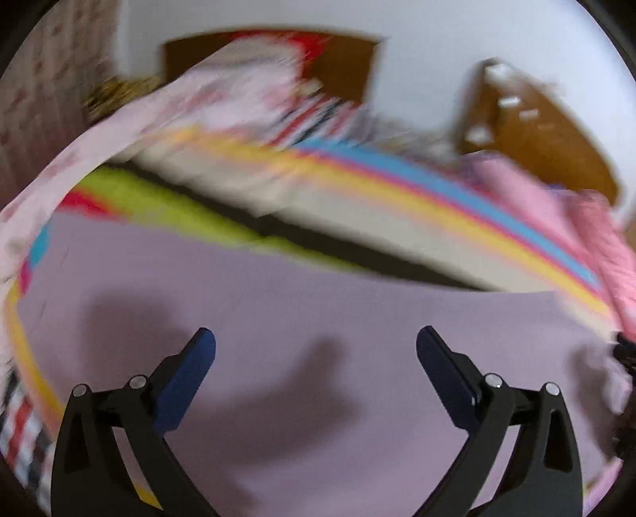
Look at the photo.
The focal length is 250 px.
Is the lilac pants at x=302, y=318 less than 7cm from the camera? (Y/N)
N
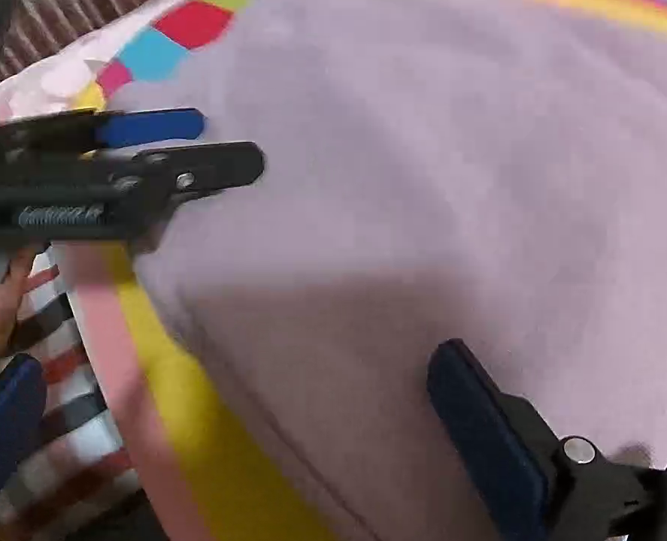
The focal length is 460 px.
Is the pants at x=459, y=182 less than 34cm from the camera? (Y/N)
Y
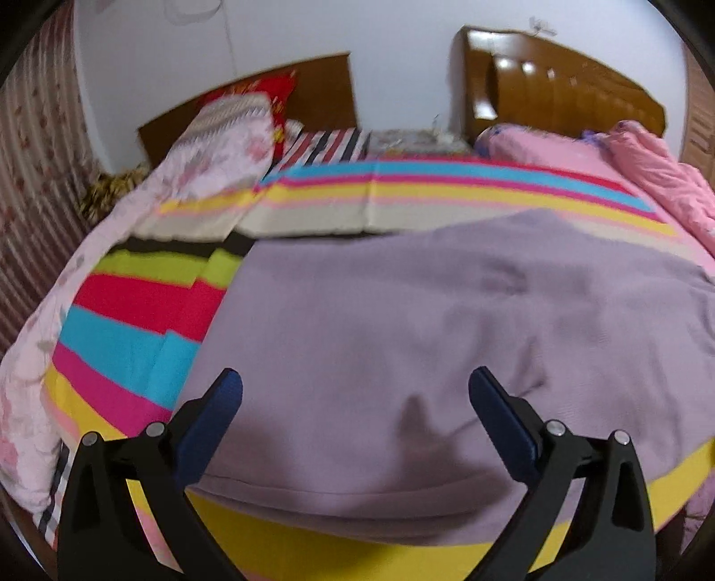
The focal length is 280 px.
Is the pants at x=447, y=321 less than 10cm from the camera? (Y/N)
N
